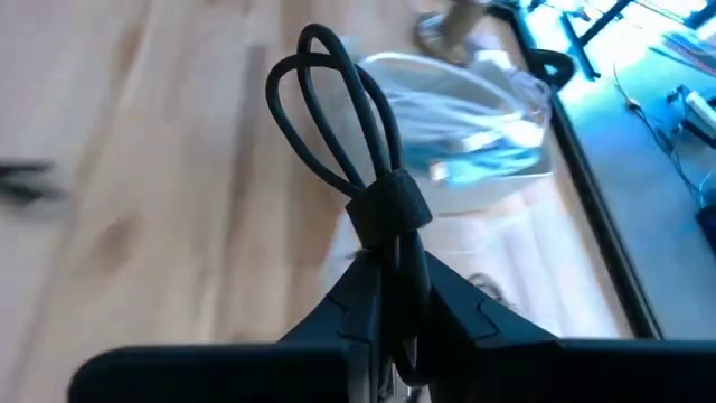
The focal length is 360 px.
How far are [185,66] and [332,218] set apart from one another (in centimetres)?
19.0

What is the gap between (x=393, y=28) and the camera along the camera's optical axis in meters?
0.475

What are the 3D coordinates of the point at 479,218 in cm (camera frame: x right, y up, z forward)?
(11.6, -1.7, 36.9)

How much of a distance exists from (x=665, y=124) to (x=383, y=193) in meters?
3.618

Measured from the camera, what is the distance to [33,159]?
0.239m

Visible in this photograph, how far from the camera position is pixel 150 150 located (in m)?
0.273

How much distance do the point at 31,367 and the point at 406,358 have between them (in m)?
0.222

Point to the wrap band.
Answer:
(389, 207)

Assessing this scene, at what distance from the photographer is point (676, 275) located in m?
1.975

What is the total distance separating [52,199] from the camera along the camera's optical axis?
232mm

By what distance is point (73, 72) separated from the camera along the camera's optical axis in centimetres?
27.8

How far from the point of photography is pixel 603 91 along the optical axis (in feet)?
8.992

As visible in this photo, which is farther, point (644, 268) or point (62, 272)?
point (644, 268)

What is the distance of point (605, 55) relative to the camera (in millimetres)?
3019

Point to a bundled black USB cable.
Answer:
(335, 123)

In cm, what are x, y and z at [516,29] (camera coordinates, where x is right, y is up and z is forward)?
(25.4, 29.1, 60.7)

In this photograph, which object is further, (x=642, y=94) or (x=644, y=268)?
(x=642, y=94)

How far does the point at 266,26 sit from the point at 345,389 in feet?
1.376

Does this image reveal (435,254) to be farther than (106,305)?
Yes
